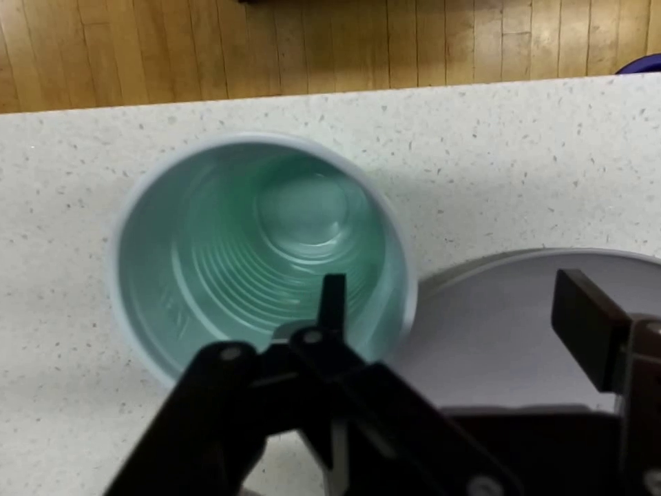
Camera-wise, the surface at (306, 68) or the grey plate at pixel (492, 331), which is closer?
The grey plate at pixel (492, 331)
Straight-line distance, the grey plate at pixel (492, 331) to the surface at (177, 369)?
17.3cm
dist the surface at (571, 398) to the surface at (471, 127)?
16.3cm
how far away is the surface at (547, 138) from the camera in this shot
24.3cm
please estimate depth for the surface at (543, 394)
27.8cm
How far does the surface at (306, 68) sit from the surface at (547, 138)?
90.5cm
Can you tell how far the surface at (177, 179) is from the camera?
15.6cm
